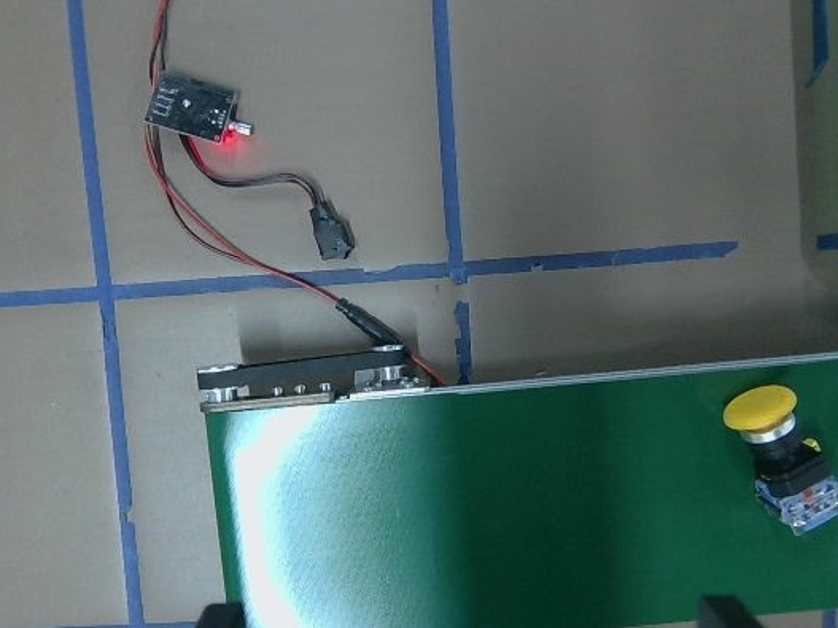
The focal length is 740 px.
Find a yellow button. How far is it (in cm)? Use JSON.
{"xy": [759, 410], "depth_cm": 41.8}
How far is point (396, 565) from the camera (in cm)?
43.6
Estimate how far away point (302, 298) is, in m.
0.50
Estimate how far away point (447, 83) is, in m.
0.48
